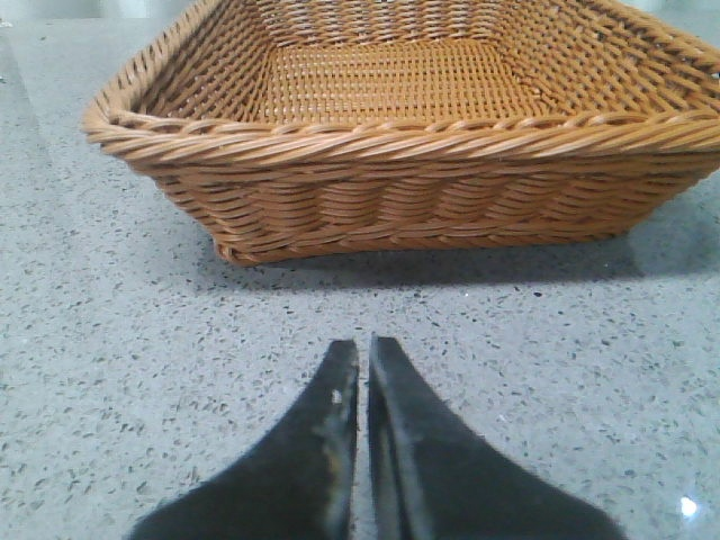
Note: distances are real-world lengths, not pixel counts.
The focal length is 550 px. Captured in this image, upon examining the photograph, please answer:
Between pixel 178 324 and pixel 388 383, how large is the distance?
124mm

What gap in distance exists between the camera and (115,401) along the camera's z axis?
0.169 meters

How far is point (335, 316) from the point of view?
0.198 metres

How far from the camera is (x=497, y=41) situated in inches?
16.68

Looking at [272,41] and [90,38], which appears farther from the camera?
[90,38]

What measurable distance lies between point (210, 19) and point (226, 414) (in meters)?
0.241

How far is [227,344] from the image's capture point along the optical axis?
18.7 centimetres

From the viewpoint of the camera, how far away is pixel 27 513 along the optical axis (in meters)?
0.140

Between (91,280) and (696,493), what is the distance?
0.211 m

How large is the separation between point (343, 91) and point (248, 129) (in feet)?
0.657

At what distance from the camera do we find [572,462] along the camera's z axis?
0.150 meters

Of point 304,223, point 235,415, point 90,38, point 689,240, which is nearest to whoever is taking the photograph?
point 235,415

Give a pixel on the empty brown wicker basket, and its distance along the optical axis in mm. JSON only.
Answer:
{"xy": [416, 158], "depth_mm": 165}

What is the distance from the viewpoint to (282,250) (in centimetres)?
21.6

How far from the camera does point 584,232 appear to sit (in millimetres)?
223

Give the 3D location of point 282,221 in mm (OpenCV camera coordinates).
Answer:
(-28, -9, 198)

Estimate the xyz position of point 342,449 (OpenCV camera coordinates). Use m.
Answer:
(-0.003, 0.029, 0.079)

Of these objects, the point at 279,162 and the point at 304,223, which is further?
the point at 304,223
